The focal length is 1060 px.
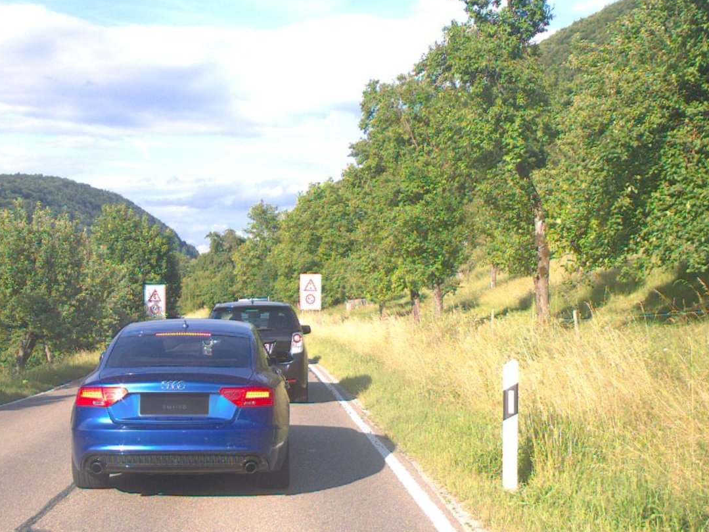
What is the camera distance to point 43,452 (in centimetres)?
1131

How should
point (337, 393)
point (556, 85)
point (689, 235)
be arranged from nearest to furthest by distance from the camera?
point (689, 235)
point (337, 393)
point (556, 85)

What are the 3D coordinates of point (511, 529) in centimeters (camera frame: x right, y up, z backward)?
(108, -172, -731)

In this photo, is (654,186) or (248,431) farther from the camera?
(654,186)

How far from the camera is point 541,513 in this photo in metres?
7.39

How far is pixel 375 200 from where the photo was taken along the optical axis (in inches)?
1465

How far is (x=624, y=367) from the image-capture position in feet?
37.6

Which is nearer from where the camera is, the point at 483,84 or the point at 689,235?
the point at 689,235

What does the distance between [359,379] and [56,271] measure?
872 inches

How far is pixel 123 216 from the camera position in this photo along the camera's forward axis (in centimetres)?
7055

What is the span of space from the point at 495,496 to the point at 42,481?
13.2ft

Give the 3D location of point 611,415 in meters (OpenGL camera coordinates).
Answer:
(2.39, -1.33, -10.01)

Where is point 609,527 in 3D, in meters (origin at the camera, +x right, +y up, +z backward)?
(1.59, -1.56, -6.71)

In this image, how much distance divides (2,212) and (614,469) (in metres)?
37.1

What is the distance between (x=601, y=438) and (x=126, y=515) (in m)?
3.80

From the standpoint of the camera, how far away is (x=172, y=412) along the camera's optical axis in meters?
8.04

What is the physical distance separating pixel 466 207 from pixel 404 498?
27.3 meters

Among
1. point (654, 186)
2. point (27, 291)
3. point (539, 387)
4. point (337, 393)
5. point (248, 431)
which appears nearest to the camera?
point (248, 431)

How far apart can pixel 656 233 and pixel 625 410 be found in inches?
352

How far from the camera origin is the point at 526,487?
8.54 meters

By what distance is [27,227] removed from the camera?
132 ft

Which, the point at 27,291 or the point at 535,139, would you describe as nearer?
the point at 535,139

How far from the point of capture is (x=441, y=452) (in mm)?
10581
